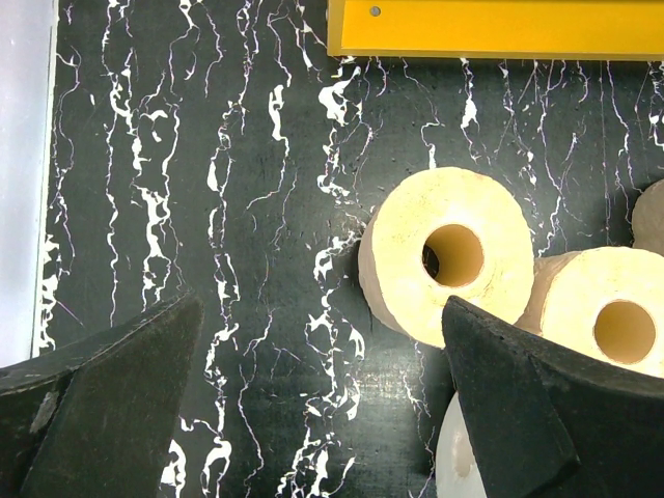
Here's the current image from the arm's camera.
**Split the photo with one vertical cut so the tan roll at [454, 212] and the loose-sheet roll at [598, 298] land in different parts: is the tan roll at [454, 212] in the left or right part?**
Left

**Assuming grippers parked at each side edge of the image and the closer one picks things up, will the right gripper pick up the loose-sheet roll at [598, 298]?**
Yes

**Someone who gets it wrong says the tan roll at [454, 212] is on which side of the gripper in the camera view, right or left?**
Left

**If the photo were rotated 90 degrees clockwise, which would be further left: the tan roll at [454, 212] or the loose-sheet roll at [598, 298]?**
The loose-sheet roll

